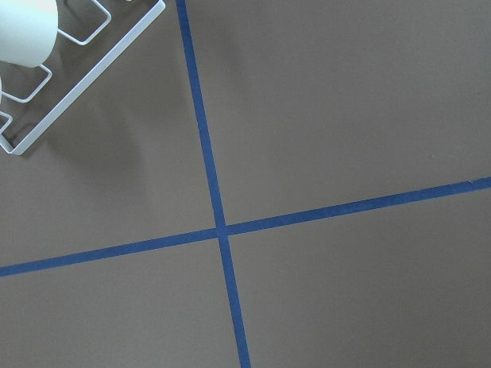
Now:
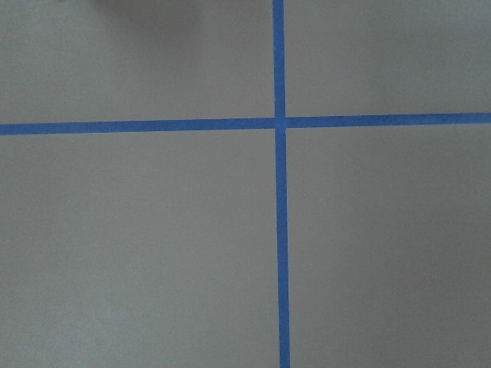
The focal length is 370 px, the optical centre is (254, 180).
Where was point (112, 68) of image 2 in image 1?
[73, 208]
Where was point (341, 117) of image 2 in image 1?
[276, 217]
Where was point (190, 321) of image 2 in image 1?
out of view
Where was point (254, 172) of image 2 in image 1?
[206, 281]
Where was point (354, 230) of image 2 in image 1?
[310, 325]
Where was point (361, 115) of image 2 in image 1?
[294, 213]
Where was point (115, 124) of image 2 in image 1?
[81, 255]
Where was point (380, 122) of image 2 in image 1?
[314, 216]
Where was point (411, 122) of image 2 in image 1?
[344, 211]
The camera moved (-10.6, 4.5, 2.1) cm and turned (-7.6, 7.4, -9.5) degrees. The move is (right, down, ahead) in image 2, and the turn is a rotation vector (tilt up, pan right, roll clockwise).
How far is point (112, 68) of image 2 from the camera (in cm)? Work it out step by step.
Match in image 1: (73, 208)
Lens distortion: small
With the camera's turn undone = (73, 208) rotated by (7.6, -7.4, 9.5) degrees = (10, 122)
Shift in x = 10 - 112 = -102 px
Pixels from centre = 10 - 254 = -244 px
Depth = (focal length × move right - pixels from centre × move ahead) / shift = (370 × (-10.6) - (-244) × 2.1) / (-102) = (-3922 - (-512.4)) / (-102) = -3409.6 / (-102) = 33.4 cm
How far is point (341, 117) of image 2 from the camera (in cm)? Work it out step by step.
Match in image 1: (276, 217)
Lens distortion: small
With the camera's turn undone = (276, 217) rotated by (7.6, -7.4, 9.5) degrees = (226, 167)
Shift in x = 226 - 341 = -115 px
Pixels from centre = 226 - 254 = -28 px
Depth = (focal length × move right - pixels from centre × move ahead) / shift = (370 × (-10.6) - (-28) × 2.1) / (-115) = (-3922 - (-58.8)) / (-115) = -3863.2 / (-115) = 33.6 cm
